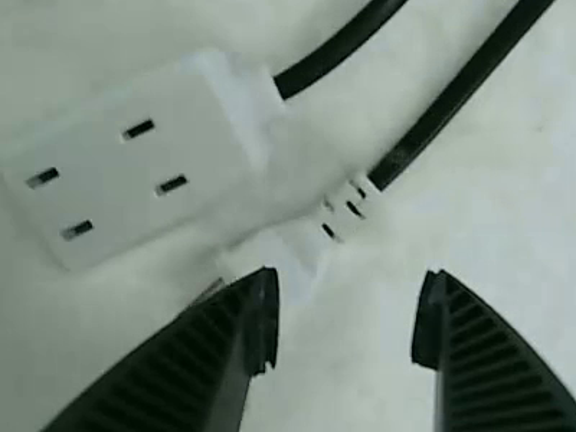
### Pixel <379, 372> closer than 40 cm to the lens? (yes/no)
yes

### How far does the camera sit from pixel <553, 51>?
13.1 cm

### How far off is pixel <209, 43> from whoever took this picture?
13.9 cm

